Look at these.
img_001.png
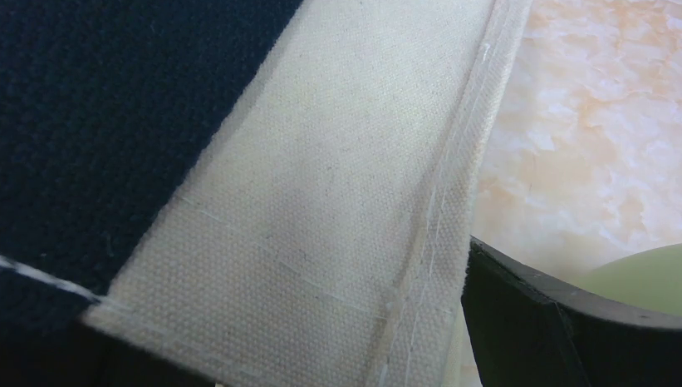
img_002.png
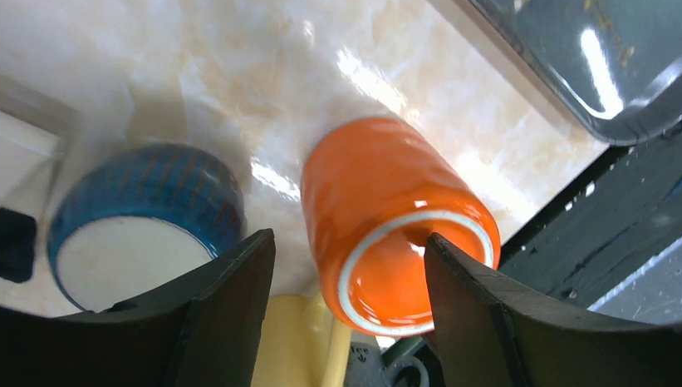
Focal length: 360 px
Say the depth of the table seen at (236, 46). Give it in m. Roughly 0.175 metres.
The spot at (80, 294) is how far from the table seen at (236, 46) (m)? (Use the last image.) Roughly 0.132 metres.
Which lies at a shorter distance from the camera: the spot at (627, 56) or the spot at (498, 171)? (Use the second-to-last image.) The spot at (498, 171).
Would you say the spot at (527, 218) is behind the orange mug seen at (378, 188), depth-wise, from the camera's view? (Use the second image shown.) Yep.
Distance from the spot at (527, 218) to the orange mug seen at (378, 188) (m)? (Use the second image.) Roughly 0.173 metres.
